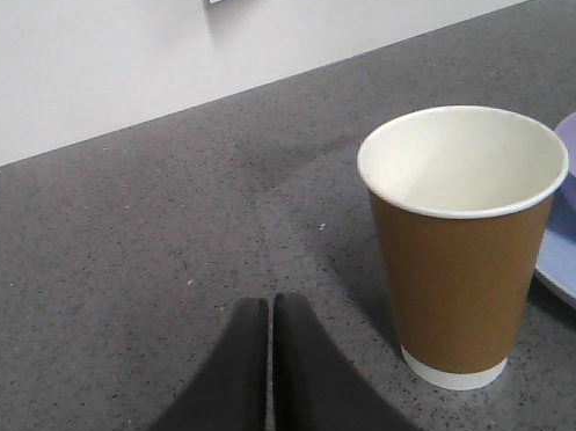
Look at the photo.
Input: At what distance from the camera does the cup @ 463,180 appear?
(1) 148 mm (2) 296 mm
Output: 2
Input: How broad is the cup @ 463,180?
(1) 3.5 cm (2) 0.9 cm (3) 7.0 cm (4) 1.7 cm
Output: 3
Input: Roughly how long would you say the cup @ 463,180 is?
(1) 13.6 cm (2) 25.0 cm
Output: 1
